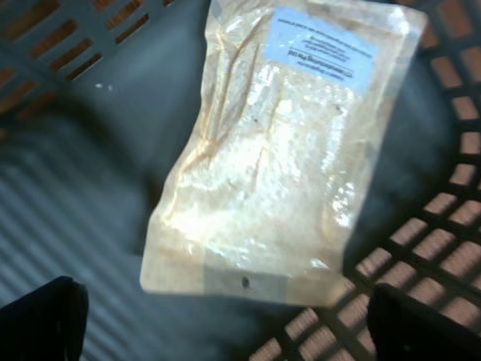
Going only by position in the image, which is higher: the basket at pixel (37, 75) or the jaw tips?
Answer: The basket at pixel (37, 75).
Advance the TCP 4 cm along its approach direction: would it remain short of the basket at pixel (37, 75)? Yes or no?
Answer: Yes.
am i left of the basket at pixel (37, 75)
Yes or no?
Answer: No.
